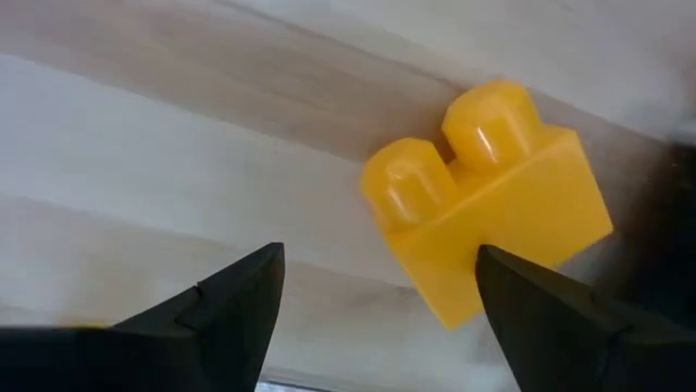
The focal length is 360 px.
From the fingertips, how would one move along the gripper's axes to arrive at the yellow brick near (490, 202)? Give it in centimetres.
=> Right: 3.2 centimeters / up: 1.7 centimeters / forward: 0.3 centimeters
